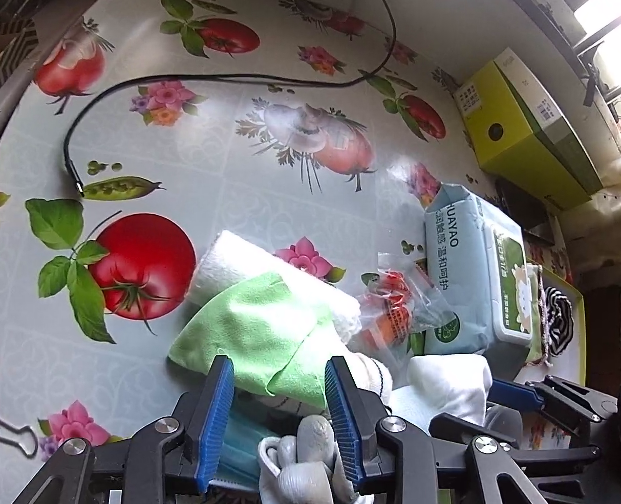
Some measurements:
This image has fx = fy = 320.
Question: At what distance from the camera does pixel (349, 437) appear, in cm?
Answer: 7.3

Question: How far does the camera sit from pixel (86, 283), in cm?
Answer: 15.1

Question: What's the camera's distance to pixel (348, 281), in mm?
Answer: 224

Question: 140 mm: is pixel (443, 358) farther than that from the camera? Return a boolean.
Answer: true

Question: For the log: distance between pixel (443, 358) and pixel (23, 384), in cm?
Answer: 26.7

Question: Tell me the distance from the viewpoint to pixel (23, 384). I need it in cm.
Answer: 11.4

